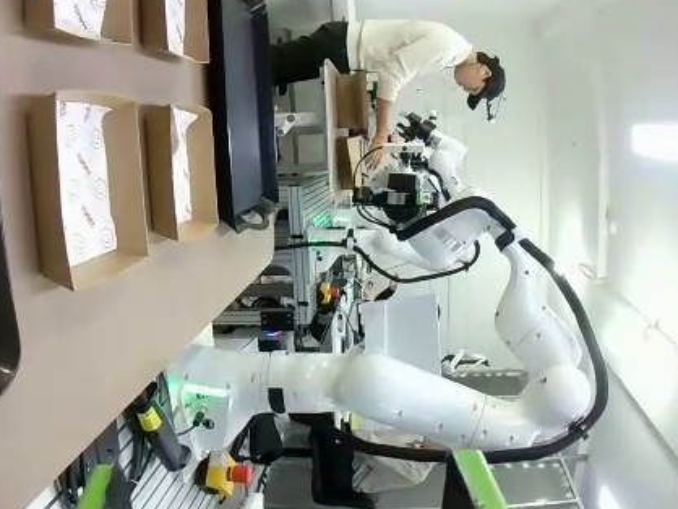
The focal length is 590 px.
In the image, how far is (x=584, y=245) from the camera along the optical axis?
4533 mm

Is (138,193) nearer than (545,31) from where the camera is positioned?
Yes

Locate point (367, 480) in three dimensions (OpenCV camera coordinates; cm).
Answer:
(18.0, 133.6, 330.8)

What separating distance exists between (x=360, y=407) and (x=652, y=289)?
3009 mm

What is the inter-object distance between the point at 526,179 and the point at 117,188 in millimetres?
4692

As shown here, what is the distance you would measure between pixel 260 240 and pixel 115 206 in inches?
23.54

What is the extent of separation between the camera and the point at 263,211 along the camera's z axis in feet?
3.331

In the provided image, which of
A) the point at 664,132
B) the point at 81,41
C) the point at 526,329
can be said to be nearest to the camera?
the point at 81,41

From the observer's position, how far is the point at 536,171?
477.1 centimetres

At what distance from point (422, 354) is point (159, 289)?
7.320 ft

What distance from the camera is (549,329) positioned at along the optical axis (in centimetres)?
97.0

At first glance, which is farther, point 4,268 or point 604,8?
point 604,8

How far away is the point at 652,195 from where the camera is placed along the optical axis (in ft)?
10.753

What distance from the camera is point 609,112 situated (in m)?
3.874

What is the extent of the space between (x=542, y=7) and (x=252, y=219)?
14.156ft

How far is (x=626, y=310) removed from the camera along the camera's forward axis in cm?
361.3

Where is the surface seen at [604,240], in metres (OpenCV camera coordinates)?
(1.988, -0.115, 4.113)

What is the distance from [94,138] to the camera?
1.567 feet

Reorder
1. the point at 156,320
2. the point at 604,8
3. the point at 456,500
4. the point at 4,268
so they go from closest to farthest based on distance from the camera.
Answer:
1. the point at 456,500
2. the point at 4,268
3. the point at 156,320
4. the point at 604,8

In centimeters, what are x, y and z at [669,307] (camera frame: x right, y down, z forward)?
(193.8, 29.0, 307.3)

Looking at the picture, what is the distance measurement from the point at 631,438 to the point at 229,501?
3130 mm

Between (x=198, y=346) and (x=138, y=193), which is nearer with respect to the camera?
(x=138, y=193)

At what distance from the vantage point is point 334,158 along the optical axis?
2.442 m
